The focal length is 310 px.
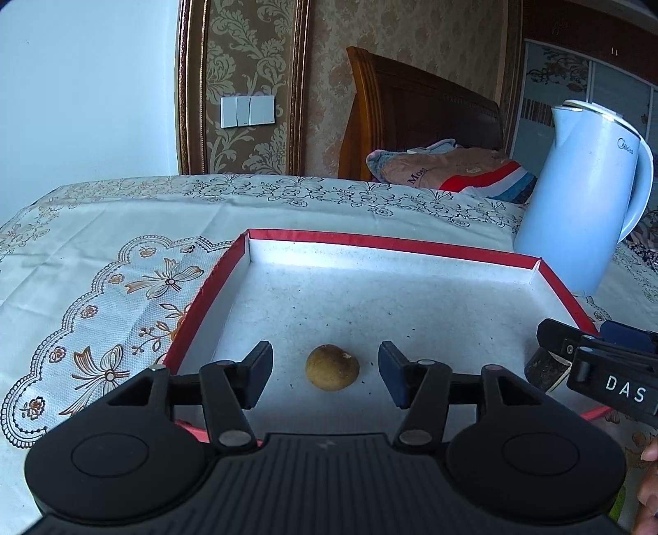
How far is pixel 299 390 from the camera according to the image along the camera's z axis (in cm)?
18.1

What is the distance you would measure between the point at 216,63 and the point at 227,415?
0.86 metres

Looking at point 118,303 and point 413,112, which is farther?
point 413,112

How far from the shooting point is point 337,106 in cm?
103.9

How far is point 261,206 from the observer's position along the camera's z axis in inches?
15.84

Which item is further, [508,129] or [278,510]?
[508,129]

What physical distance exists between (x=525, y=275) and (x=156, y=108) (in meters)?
0.85

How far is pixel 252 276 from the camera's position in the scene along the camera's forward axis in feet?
0.89

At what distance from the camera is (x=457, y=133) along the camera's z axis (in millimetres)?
1505

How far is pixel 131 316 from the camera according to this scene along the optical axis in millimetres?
216

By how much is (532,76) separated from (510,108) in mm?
801

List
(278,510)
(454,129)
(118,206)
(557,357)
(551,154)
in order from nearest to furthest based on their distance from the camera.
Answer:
(278,510), (557,357), (551,154), (118,206), (454,129)

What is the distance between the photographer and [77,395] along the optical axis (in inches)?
5.75

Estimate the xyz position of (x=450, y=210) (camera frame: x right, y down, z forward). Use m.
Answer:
(0.206, -0.104, 0.470)

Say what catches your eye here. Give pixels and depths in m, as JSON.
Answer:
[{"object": "small brown round fruit", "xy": [332, 366], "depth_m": 0.171}, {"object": "embroidered tablecloth", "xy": [103, 267], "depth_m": 0.265}, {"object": "red-rimmed tray", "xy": [390, 243], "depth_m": 0.281}]

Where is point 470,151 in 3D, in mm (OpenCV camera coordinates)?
(752, -633, 1388)

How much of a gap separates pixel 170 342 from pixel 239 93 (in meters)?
0.78

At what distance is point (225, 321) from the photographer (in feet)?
0.72
